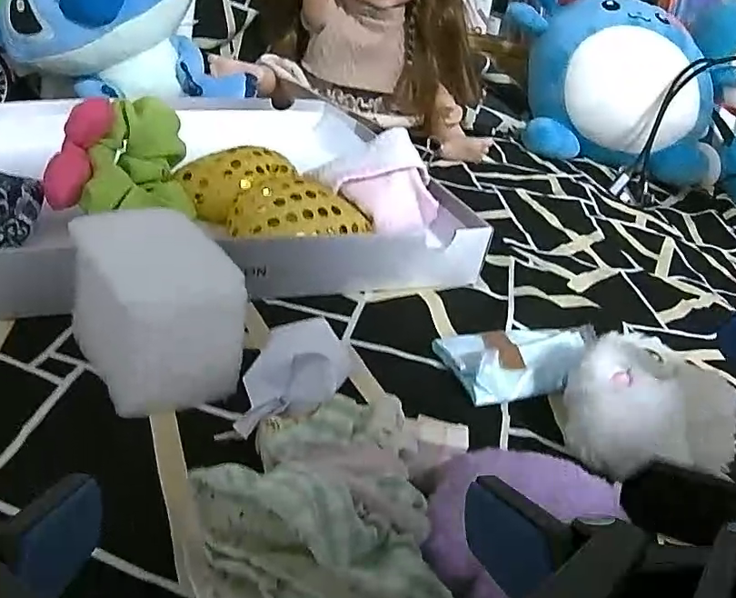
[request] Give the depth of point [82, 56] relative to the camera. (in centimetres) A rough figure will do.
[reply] ~43 centimetres
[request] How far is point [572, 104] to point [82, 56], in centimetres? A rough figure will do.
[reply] ~46 centimetres
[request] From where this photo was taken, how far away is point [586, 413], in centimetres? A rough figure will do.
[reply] ~26 centimetres
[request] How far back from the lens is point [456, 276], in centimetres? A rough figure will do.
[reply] ~37 centimetres
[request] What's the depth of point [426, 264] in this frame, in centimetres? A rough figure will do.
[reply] ~36 centimetres
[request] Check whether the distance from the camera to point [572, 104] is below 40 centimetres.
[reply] no
